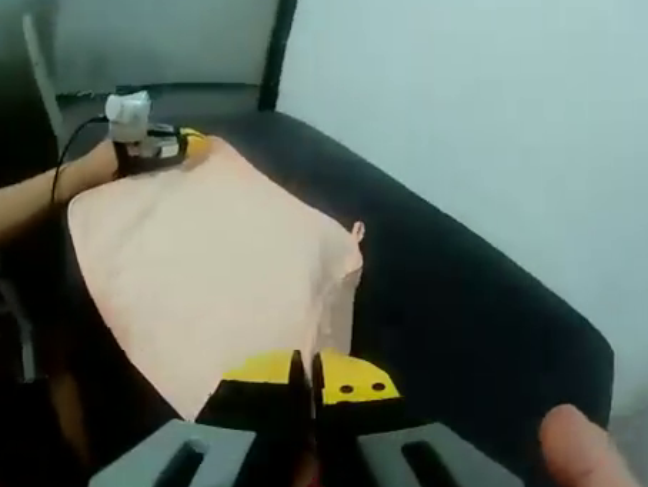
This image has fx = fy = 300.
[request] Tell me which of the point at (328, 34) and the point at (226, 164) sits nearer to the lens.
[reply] point at (226, 164)
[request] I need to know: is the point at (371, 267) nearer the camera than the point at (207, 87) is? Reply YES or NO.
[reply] YES
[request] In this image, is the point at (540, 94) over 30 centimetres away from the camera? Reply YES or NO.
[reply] YES
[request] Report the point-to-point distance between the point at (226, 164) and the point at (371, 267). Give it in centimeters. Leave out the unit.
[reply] 30.2
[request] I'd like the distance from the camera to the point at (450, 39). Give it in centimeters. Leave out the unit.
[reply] 48.1
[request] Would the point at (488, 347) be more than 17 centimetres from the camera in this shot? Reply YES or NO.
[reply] YES
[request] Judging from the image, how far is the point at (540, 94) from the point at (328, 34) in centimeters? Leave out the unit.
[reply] 60.6
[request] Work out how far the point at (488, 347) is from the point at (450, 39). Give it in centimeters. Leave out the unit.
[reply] 57.6
